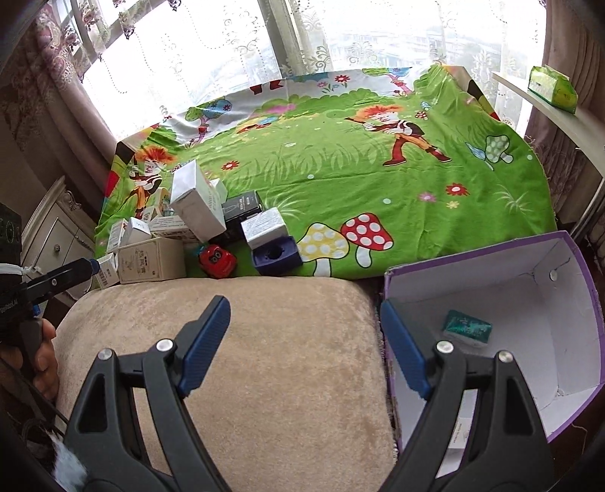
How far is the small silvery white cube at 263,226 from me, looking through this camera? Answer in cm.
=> Its depth is about 24.7cm.
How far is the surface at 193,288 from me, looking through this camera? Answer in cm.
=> Its depth is about 19.9cm.
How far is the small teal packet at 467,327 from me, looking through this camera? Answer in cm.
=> Its depth is about 22.9cm.
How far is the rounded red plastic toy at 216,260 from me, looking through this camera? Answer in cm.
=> Its depth is about 24.3cm.
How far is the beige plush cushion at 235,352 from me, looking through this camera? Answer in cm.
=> Its depth is about 13.4cm.
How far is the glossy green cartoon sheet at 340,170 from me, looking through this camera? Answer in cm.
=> Its depth is about 34.2cm.
